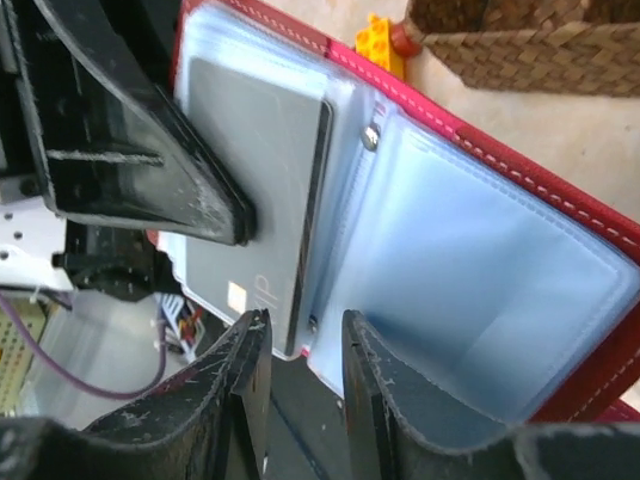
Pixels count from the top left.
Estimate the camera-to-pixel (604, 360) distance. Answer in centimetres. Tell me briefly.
Pixel (604, 360) is at a depth of 11.4 cm.
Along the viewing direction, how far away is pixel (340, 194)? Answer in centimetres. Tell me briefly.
Pixel (340, 194) appears at a camera distance of 13.9 cm.
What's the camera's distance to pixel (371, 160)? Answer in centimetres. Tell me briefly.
The z-distance from the camera to pixel (371, 160) is 13.0 cm.
